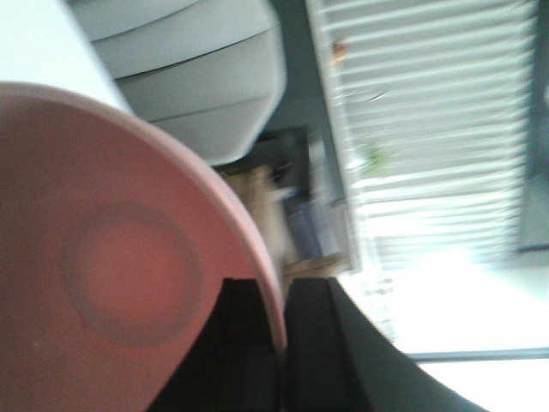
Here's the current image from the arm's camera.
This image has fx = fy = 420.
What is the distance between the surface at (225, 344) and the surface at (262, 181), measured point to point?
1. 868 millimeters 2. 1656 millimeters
2. 1656 millimeters
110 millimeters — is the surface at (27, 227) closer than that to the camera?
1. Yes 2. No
2. No
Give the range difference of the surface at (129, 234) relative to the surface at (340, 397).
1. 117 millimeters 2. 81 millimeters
2. 81 millimeters
